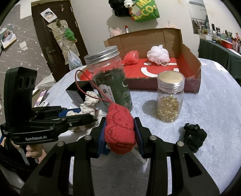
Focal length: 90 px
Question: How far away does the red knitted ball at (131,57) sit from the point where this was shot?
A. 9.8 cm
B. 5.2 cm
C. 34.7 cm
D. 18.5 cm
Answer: C. 34.7 cm

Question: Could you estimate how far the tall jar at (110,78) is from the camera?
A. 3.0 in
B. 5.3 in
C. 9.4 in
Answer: B. 5.3 in

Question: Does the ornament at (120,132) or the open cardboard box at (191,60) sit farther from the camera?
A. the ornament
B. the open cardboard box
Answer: B. the open cardboard box

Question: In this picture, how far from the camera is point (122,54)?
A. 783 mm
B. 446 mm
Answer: B. 446 mm

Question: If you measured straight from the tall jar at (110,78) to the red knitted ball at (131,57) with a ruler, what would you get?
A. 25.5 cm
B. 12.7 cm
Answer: A. 25.5 cm

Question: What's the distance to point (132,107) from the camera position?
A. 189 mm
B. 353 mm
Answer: A. 189 mm

